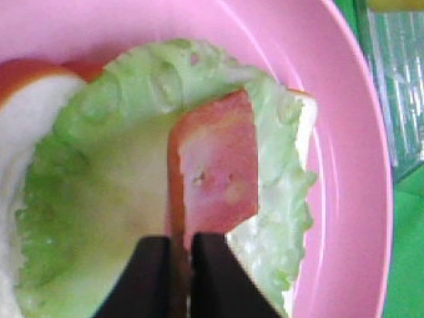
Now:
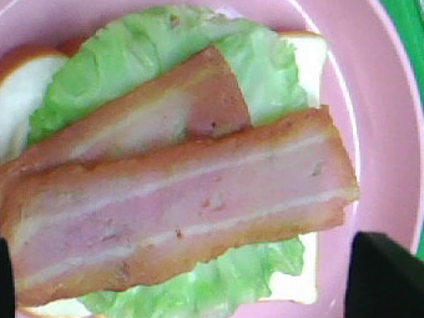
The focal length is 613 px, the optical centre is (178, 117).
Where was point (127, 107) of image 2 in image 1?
[148, 146]
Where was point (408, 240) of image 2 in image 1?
[369, 316]
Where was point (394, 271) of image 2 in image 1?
on the gripper
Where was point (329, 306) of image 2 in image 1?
out of view
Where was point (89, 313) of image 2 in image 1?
out of view
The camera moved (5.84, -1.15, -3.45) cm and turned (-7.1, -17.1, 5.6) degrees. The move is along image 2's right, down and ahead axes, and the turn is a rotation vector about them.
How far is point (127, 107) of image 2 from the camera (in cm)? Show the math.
In image 1: (148, 146)
Lens distortion: small
With the camera's turn undone = (148, 146) rotated by (7.1, 17.1, -5.6) degrees = (334, 63)
Disparity in x = 334 - 127 = 207 px
Pixels from centre = 334 - 178 = 156 px
Depth = (focal length * move right - pixels from centre * move ahead) / disparity = (613 * 5.84 - 156 * (-3.45)) / 207 = (3579.92 - (-538.2)) / 207 = 4118.12 / 207 = 19.9 cm
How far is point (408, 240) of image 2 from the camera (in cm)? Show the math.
In image 1: (369, 316)
Lens distortion: small
With the camera's turn undone = (369, 316) rotated by (7.1, 17.1, -5.6) degrees = (605, 228)
Disparity in x = 605 - 408 = 197 px
Pixels from centre = 605 - 178 = 427 px
Depth = (focal length * move right - pixels from centre * move ahead) / disparity = (613 * 5.84 - 427 * (-3.45)) / 197 = (3579.92 - (-1473.15)) / 197 = 5053.07 / 197 = 25.7 cm
